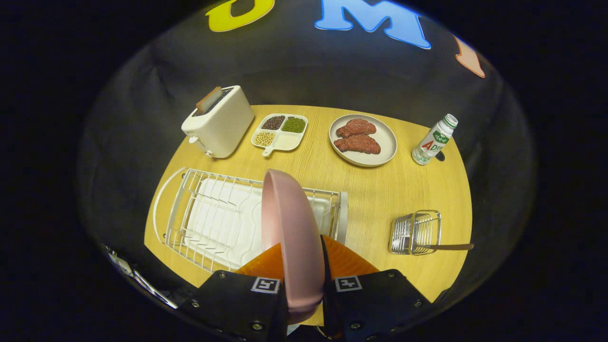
The depth of the surface at column 346, row 256 is 9.7 cm.
The surface at column 262, row 128 and the surface at column 435, row 185 differ in depth, and the closer of them is the surface at column 435, row 185.
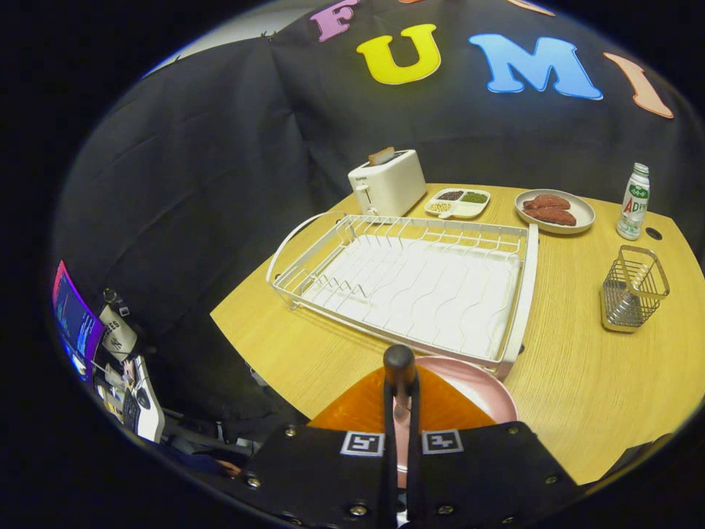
The depth of the surface at column 590, row 236 is 29.8 cm.
The white dish rack located at column 410, row 283 and the pink plate located at column 480, row 381 differ in depth, and the closer of them is the pink plate.
